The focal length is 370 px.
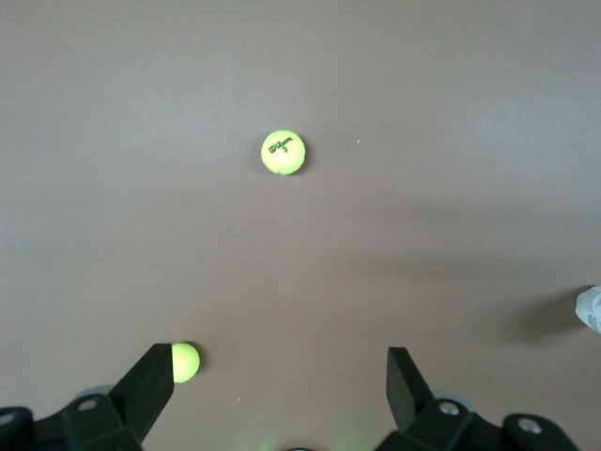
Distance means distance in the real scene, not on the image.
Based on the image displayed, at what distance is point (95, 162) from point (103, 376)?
416 mm

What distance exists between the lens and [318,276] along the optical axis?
25.46 inches

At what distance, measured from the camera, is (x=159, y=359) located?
0.497 ft

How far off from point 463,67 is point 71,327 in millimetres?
839

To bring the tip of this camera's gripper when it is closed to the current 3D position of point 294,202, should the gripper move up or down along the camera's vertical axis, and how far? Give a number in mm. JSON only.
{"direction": "up", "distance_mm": 109}

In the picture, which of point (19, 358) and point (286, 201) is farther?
point (19, 358)

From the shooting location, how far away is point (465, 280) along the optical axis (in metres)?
0.631

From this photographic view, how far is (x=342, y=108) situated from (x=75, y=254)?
54.8 centimetres

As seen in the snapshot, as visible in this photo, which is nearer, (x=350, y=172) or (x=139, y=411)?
(x=139, y=411)

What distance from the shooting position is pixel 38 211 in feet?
2.159

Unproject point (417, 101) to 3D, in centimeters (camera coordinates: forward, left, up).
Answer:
(58.3, -18.3, 20.5)

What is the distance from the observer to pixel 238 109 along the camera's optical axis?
60.3cm

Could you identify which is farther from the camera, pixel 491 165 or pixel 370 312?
pixel 370 312

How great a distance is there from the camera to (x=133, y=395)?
0.393 ft

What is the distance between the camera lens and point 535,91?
1.866 ft

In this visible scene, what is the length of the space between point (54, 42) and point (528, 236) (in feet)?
2.811

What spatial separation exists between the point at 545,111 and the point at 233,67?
0.505 meters

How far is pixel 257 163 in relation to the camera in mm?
617

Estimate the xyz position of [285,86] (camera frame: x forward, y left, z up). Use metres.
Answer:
(0.592, 0.029, 0.232)

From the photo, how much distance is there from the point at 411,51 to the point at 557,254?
417 millimetres

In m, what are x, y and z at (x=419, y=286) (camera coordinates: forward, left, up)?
(0.638, -0.203, -0.099)

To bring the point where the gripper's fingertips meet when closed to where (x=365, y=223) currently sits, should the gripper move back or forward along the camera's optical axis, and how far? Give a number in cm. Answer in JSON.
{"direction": "forward", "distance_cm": 46.0}

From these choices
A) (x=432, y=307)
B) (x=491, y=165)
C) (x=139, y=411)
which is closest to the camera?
(x=139, y=411)

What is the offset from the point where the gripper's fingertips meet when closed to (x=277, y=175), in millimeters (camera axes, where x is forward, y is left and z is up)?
(455, 34, 154)

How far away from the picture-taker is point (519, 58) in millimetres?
562

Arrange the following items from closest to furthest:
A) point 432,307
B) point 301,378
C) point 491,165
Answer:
point 491,165 → point 432,307 → point 301,378

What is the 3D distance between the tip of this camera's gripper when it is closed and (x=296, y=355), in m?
0.541
